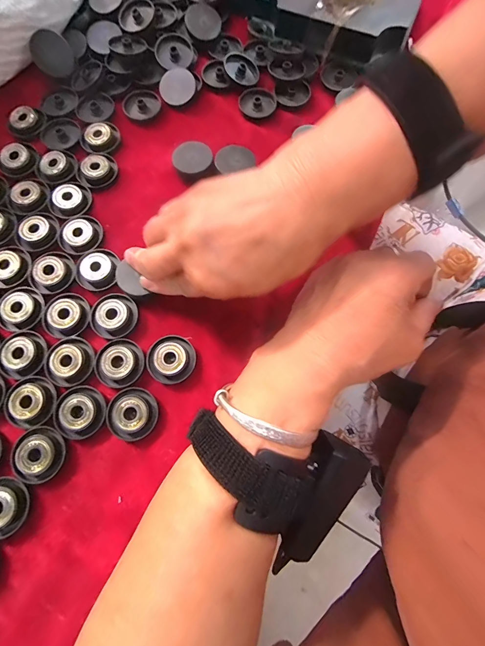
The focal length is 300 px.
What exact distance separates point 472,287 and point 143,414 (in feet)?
1.27

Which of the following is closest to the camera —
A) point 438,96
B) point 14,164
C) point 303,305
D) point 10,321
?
point 438,96

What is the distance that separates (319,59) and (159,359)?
312 mm

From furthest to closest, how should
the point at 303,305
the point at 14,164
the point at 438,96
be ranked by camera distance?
the point at 14,164 → the point at 303,305 → the point at 438,96

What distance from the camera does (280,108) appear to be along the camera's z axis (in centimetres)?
27.4

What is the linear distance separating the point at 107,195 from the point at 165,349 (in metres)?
0.14

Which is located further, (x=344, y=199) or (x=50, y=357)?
(x=50, y=357)

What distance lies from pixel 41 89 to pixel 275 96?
211 mm

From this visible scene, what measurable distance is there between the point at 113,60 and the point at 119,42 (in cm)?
1.4

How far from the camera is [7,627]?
171 millimetres

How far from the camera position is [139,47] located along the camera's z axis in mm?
276

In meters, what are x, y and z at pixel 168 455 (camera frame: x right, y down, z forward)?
(-0.048, 0.086, 0.196)

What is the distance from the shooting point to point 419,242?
37.5 centimetres

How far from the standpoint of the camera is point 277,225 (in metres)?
0.15

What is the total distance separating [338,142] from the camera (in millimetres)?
140

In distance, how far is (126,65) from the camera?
0.909 ft

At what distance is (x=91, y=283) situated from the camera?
22.5 cm

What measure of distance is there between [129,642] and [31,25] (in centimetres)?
41.5

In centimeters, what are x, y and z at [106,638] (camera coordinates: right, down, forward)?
(-5.7, 13.1, 12.6)

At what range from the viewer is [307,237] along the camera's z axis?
0.16 metres

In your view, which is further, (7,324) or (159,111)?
(159,111)

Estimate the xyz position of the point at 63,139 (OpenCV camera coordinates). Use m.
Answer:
(-0.154, -0.158, 0.261)

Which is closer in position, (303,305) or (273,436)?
(273,436)
